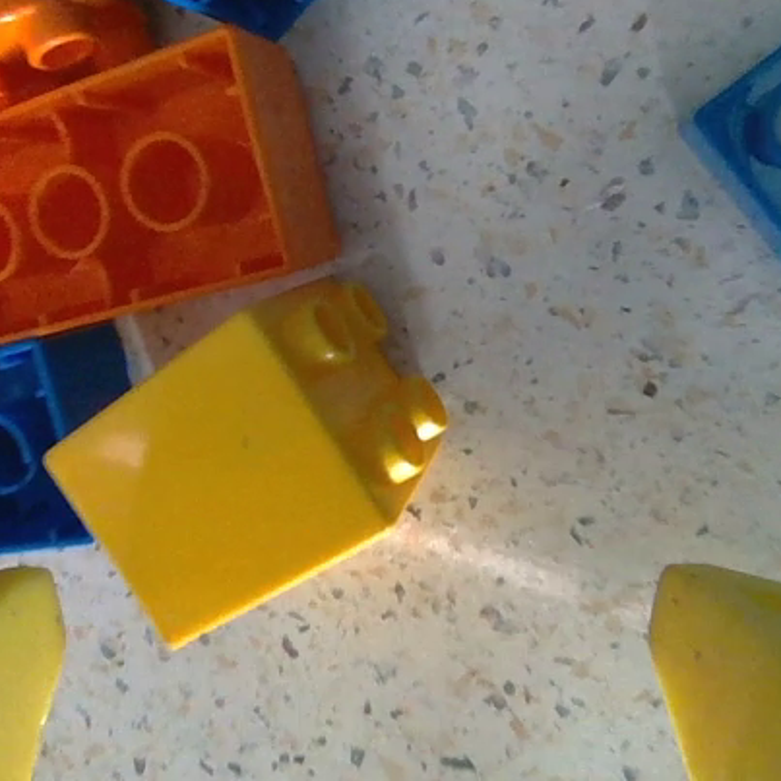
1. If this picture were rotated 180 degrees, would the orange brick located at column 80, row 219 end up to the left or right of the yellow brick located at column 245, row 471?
Right
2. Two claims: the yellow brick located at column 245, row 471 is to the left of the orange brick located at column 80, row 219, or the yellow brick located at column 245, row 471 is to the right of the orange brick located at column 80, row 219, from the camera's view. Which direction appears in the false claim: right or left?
Left
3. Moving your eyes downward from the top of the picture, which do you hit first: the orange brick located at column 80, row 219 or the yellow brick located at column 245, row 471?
The orange brick
